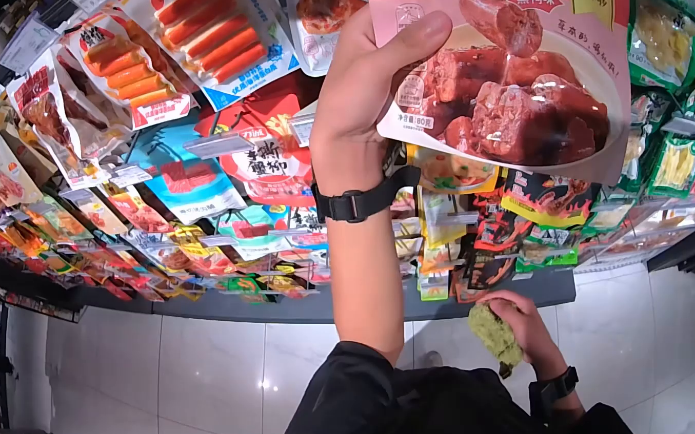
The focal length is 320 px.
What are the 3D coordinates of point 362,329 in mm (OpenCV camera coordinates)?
(16, 116, 314)

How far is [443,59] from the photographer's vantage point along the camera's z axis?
17.0cm

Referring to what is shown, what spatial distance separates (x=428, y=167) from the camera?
0.537 metres

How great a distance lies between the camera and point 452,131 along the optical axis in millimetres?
175

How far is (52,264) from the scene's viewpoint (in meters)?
1.185

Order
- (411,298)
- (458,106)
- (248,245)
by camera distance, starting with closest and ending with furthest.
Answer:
(458,106), (248,245), (411,298)

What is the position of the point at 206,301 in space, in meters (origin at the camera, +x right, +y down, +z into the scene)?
(-0.804, 0.483, 1.629)

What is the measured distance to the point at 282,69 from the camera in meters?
0.368

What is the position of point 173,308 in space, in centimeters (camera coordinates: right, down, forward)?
(-107.0, 56.7, 167.6)

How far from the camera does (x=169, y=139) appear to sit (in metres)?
0.477

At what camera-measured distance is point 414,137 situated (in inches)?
7.77

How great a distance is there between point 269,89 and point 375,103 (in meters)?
0.311

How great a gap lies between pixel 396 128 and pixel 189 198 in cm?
52.5

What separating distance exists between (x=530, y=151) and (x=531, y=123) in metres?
0.016

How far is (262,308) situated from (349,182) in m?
1.526

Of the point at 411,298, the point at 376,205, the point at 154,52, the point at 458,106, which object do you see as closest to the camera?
the point at 458,106

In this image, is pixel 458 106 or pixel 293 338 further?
pixel 293 338

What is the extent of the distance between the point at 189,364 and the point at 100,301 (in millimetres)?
1090

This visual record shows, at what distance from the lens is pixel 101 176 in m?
0.385

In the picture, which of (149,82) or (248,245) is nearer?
(149,82)

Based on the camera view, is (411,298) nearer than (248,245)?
No

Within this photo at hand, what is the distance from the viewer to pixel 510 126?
15.1cm

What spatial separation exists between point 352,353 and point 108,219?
733 millimetres
